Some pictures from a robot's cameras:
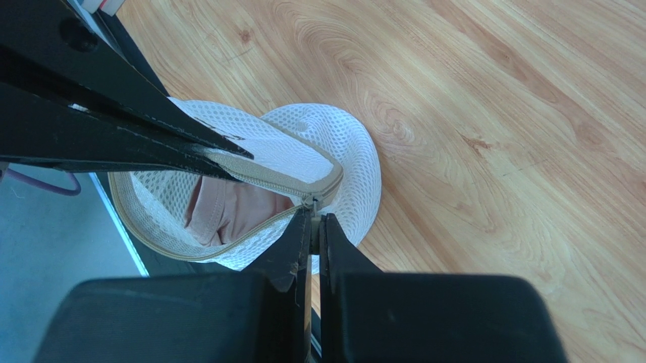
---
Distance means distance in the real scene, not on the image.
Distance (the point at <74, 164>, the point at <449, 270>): 256 millimeters
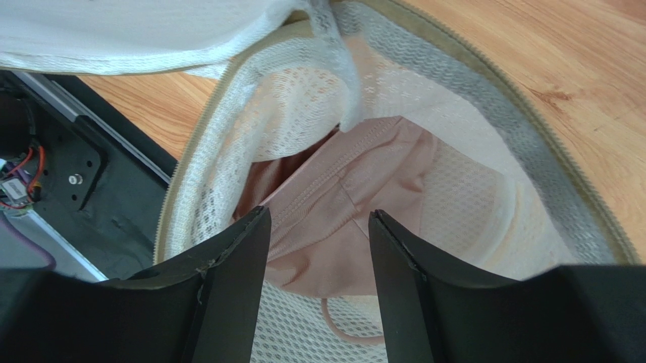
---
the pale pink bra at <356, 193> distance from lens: 212 millimeters
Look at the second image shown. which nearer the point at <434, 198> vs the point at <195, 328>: The point at <195, 328>
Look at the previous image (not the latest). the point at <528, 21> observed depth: 256 millimeters
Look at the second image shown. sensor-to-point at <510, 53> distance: 206 millimeters
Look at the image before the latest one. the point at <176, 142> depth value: 117 millimeters
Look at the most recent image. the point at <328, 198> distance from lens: 207 millimeters
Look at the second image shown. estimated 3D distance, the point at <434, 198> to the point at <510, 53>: 105 millimeters
